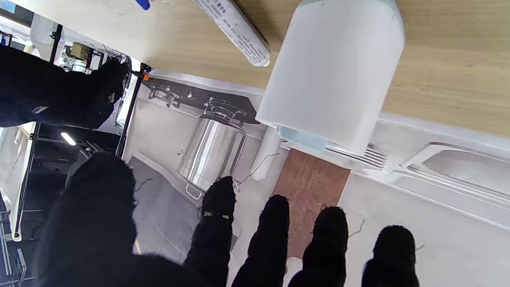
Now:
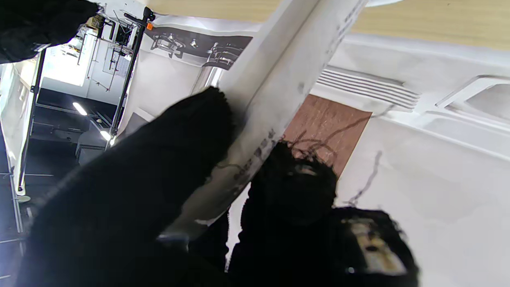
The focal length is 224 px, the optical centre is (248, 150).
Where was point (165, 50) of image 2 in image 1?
[163, 100]
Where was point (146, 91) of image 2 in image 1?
[145, 137]
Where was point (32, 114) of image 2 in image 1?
[30, 157]
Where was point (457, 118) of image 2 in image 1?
[417, 176]
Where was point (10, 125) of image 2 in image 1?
[4, 169]
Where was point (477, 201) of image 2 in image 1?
[440, 244]
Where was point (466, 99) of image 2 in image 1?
[422, 161]
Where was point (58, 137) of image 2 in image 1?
[46, 169]
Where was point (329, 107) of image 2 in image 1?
[315, 163]
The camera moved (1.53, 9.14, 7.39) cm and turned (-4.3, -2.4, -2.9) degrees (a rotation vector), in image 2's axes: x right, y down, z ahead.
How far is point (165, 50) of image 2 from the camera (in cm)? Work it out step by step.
In image 1: (163, 100)
Lens distortion: small
Without the rotation = (163, 100) rotated by (4.3, 2.4, 2.9) degrees = (175, 79)
Parallax in y = 79 - 50 = 29 px
Pixels from centre = 79 - 150 = -71 px
Depth = (focal length * move down - pixels from centre * move ahead) / parallax = (224 * 9.14 - (-71) * 7.39) / 29 = (2047.36 - (-524.69)) / 29 = 2572.05 / 29 = 88.7 cm
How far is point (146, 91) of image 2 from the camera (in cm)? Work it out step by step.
In image 1: (145, 137)
Lens distortion: small
Without the rotation = (145, 137) rotated by (4.3, 2.4, 2.9) degrees = (157, 115)
Parallax in y = 115 - 91 = 24 px
Pixels from centre = 115 - 150 = -35 px
Depth = (focal length * move down - pixels from centre * move ahead) / parallax = (224 * 9.14 - (-35) * 7.39) / 24 = (2047.36 - (-258.65)) / 24 = 2306.01 / 24 = 96.1 cm
